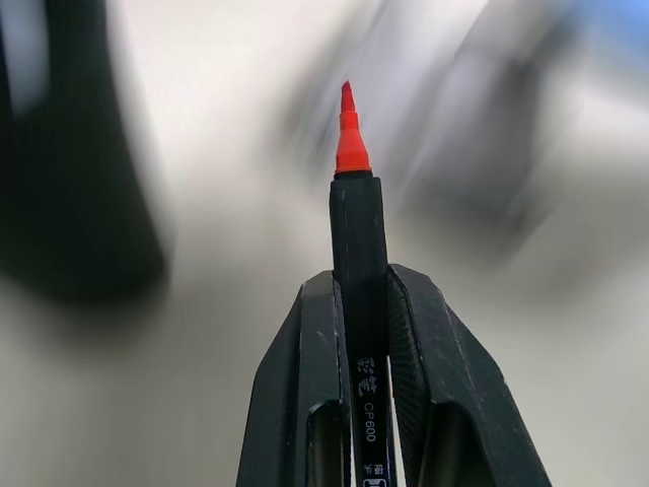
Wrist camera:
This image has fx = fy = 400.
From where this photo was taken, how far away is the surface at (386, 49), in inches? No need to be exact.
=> The depth is 9 in.
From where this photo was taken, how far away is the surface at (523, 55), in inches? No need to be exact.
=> The depth is 9 in.
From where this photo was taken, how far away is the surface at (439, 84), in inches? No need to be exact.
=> The depth is 9 in.
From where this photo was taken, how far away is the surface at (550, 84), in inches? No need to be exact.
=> The depth is 9 in.
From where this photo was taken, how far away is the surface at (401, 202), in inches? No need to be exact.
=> The depth is 7 in.
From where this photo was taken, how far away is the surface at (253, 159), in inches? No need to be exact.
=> The depth is 7 in.
